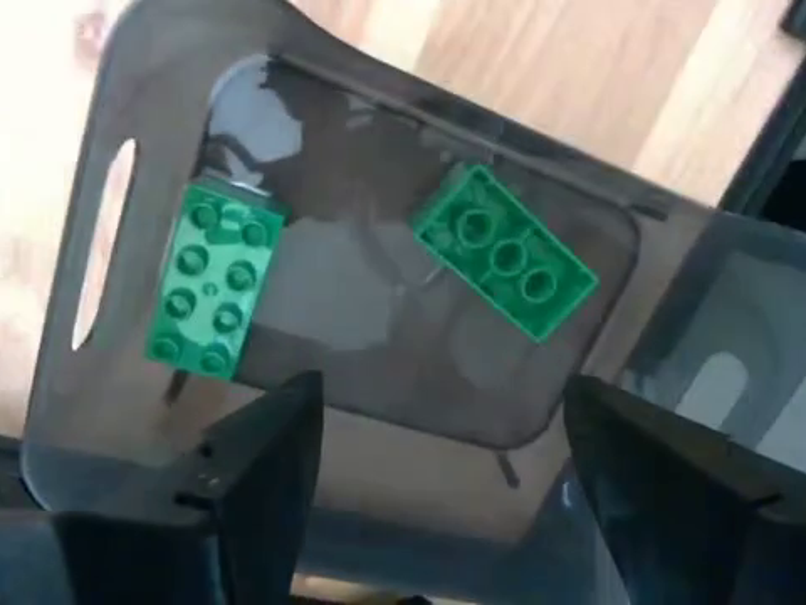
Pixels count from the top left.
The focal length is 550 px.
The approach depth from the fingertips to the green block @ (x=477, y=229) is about 9.3cm.
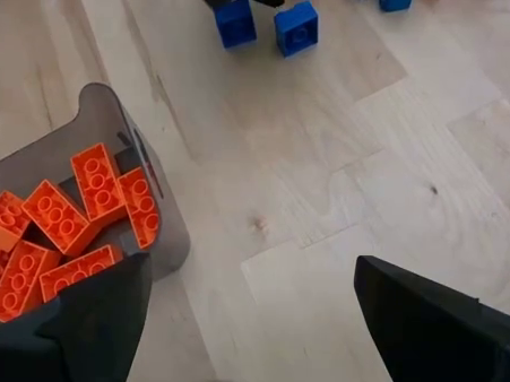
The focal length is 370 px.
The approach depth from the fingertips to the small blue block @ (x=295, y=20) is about 23.6cm.
